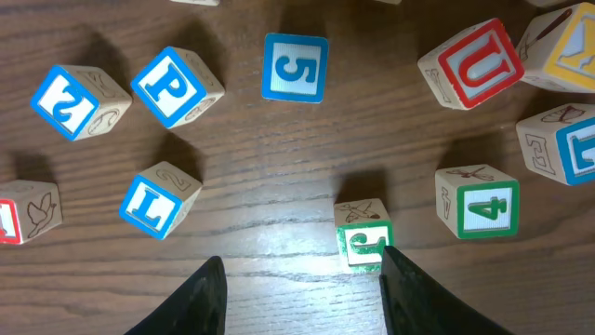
**Question:** If the arm picks up the block located at (471, 66) and sets it down on the blue-framed cube located at (296, 54), is its sideways motion in the image leftward?
**Answer:** yes

**Question:** From the camera's view, does putting your hand on the left side of the block located at (471, 66) and pushing move the block located at (471, 66) toward the blue-framed cube located at (296, 54)?
**Answer:** no

